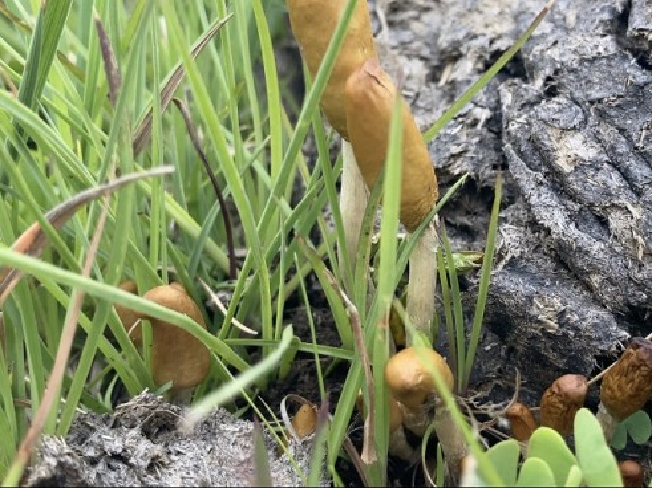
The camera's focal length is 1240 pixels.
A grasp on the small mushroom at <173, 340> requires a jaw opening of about 1.4 centimeters.
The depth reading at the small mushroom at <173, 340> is 25.4 centimeters.
